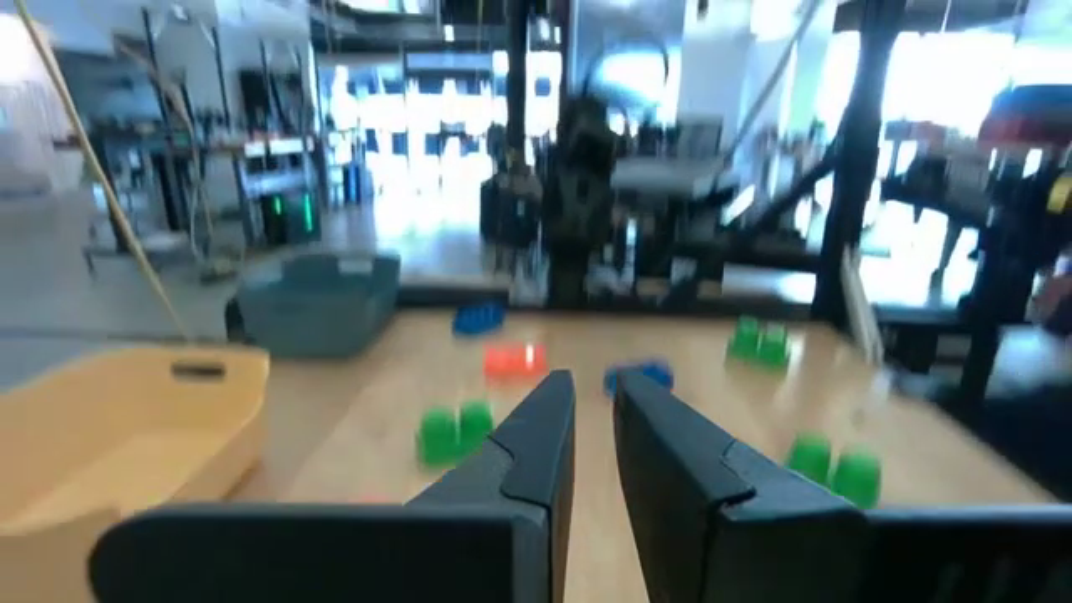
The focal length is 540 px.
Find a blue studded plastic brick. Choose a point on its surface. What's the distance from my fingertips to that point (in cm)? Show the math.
Where the fingertips would meet: at (591, 401), depth: about 11.0 cm
Blue studded plastic brick: at (478, 319), depth: about 68.2 cm
Ahead = object depth - fingertip depth = 68.2 - 11.0 = 57.2 cm
Right of the fingertips: about -8.9 cm
Down from the fingertips: about -0.3 cm
Straight-line distance = sqrt(ahead^2 + right^2 + down^2) = sqrt(57.2^2 + (-8.9)^2 + (-0.3)^2) = 57.9 cm
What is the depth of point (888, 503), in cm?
39.1
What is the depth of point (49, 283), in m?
3.473
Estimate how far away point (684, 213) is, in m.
1.032
